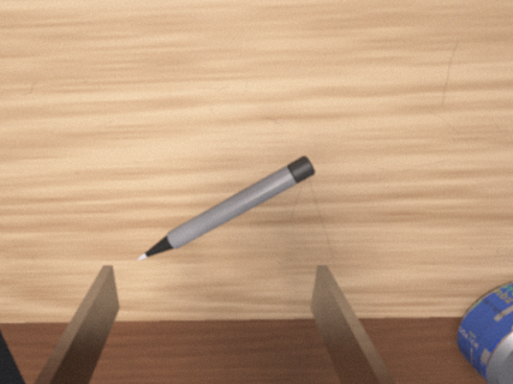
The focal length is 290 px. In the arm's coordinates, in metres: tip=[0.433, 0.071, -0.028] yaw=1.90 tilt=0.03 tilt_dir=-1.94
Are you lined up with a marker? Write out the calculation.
Marker: pixel (234, 205)
Where the gripper would land: (217, 212)
Offset right in the picture: about 0.010 m
Offset up in the picture: about 0.004 m
Picture right, in the arm's axes = (cos(yaw), sin(yaw)) = (cos(1.90), sin(1.90)) = (-0.323, 0.946)
Picture up, in the arm's axes = (-sin(yaw), cos(yaw)) = (-0.946, -0.323)
Move = offset right * picture right + offset up * picture up = 0.010 * (-0.323, 0.946) + 0.004 * (-0.946, -0.323) = (-0.007, 0.008) m
Goal = tip + move = (0.433, 0.071) + (-0.007, 0.008) = (0.426, 0.079) m
Length of the move = sqrt((-0.007)^2 + 0.008^2) = 0.011 m
Lined up (within 0.02 m)? 0.011 < 0.02, so yes
